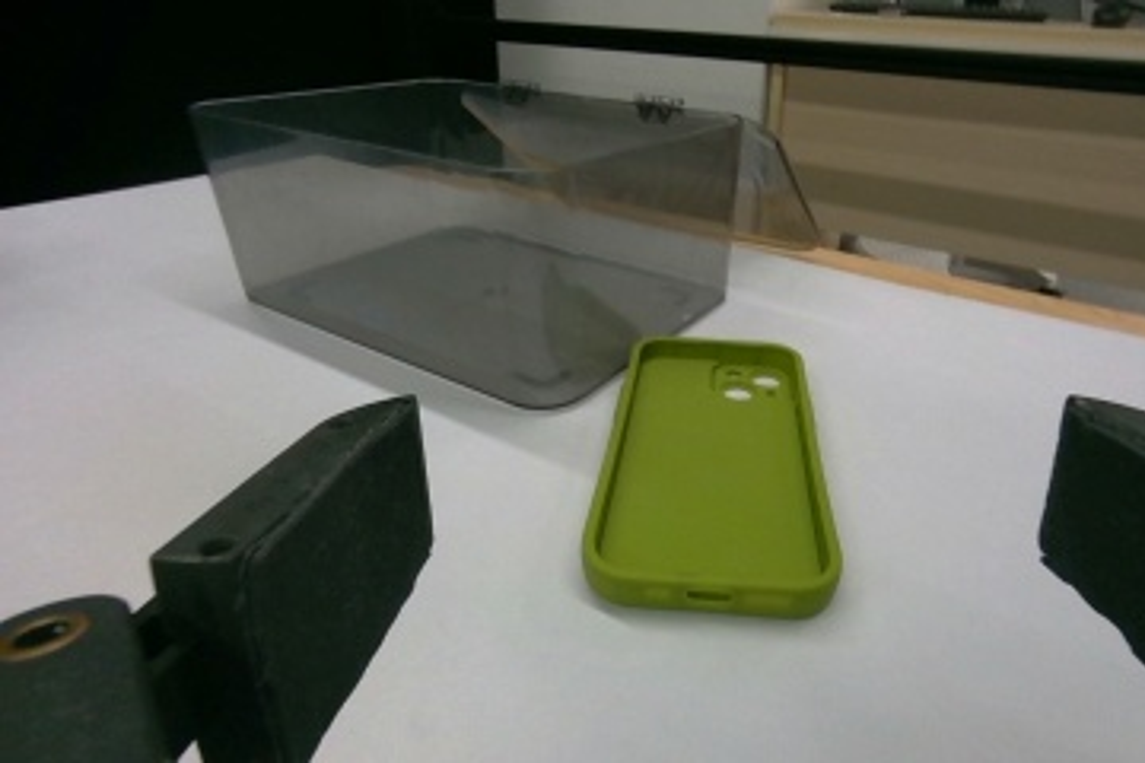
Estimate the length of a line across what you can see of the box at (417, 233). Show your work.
Actual size ~ 25.4 cm
Edge pixels: (225, 212), (728, 269)
Size in pixels = sqrt((728 - 225)**2 + (269 - 212)**2) = 506 px
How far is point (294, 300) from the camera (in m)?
0.343
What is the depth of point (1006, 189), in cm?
130.4
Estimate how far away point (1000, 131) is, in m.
1.264
